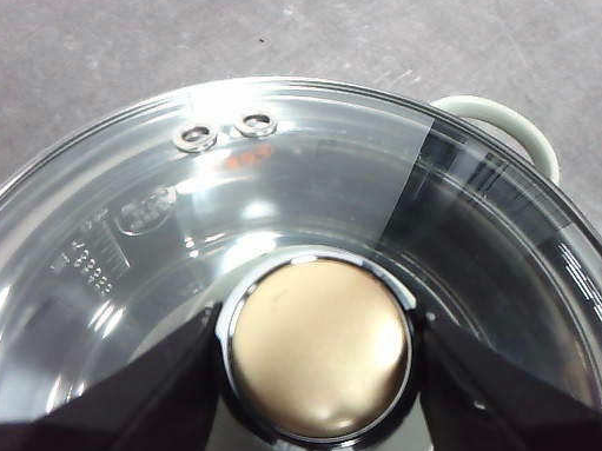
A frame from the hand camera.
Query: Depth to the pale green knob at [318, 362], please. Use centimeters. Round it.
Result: 11 centimeters
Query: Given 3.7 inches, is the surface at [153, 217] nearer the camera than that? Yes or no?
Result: No
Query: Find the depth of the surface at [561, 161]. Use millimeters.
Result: 386 millimeters
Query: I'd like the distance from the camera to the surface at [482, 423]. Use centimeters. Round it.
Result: 9 centimeters
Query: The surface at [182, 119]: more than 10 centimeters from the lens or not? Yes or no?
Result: Yes
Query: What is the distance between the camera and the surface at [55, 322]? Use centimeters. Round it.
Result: 19 centimeters
